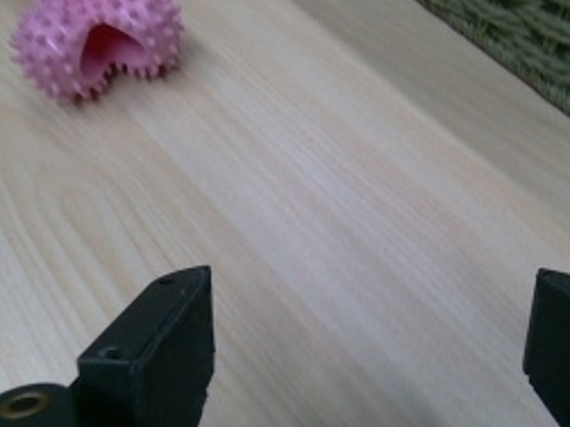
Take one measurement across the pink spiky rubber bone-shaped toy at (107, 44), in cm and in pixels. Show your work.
Physical size ~ 5.5 cm
Edges: (12, 44), (180, 44)
Size in pixels = 180 - 12 = 168 px
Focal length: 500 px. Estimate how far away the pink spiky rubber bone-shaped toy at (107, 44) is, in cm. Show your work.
Depth = focal length * physical size / size in pixels = 500 * 5.5 / 168 = 16.4 cm
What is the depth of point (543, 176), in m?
0.169
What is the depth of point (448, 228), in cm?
16.0
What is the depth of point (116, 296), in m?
0.149
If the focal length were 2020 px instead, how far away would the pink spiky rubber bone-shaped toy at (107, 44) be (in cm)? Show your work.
Depth = focal length * physical size / size in pixels = 2020 * 5.5 / 168 = 66.1 cm
